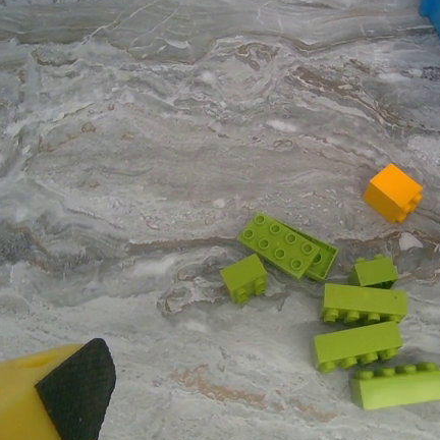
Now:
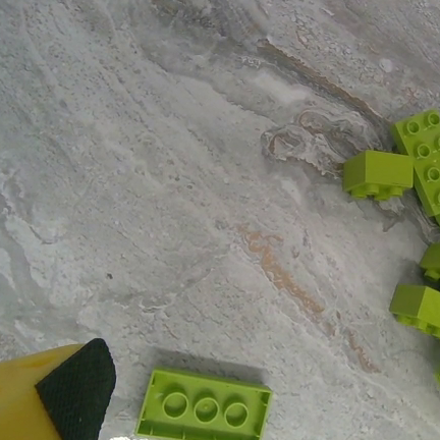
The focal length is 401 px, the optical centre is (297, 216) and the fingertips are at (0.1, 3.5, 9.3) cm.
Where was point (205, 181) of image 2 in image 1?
[132, 360]
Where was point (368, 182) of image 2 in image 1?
[233, 290]
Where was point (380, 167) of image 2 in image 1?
[236, 274]
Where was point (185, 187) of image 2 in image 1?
[121, 373]
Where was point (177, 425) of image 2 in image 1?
out of view
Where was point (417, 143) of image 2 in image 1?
[257, 241]
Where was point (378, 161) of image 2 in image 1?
[232, 271]
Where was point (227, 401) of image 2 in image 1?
out of view
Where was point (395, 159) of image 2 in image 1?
[243, 263]
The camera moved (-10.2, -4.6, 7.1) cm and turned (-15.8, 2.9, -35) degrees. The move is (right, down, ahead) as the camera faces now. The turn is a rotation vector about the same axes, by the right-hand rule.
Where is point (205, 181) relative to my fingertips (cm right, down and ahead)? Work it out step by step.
In image 1: (132, 360)
Lens distortion: small
Corrected for the turn = (132, 360) rotated by (15.8, -2.9, 35) degrees = (92, 128)
Parallax in x = 92 - 205 = -113 px
Pixels from centre = 92 - 297 = -205 px
Depth = (focal length * move right - pixels from centre * move ahead) / parallax = (401 * (-10.2) - (-205) * 7.1) / (-113) = (-4090.2 - (-1455.5)) / (-113) = -2634.7 / (-113) = 23.3 cm
Right of the camera = (x - centre x) * depth / focal length = (205 - 297) * 23.3 / 401 = -5.3 cm
Down from the camera = (y - centre y) * depth / focal length = (181 - 216) * 23.3 / 401 = -2.0 cm
Offset = (right, down, depth) - fingertips = (-5.3, -2.0, 23.3) - (0.1, 3.5, 9.3) = (-5.4, -5.5, 14.0) cm
If I closed now, would that point be between the fingertips? no
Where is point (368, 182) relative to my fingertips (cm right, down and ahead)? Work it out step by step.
In image 1: (233, 290)
Lens distortion: small
Corrected for the turn = (233, 290) rotated by (15.8, -2.9, 35) degrees = (215, 129)
Parallax in x = 215 - 368 = -153 px
Pixels from centre = 215 - 297 = -82 px
Depth = (focal length * move right - pixels from centre * move ahead) / parallax = (401 * (-10.2) - (-82) * 7.1) / (-153) = (-4090.2 - (-582.2)) / (-153) = -3508 / (-153) = 22.9 cm
Right of the camera = (x - centre x) * depth / focal length = (368 - 297) * 22.9 / 401 = 4.1 cm
Down from the camera = (y - centre y) * depth / focal length = (182 - 216) * 22.9 / 401 = -1.9 cm
Offset = (right, down, depth) - fingertips = (4.1, -1.9, 22.9) - (0.1, 3.5, 9.3) = (4.0, -5.4, 13.6) cm
If I closed now, would that point be between the fingertips? no
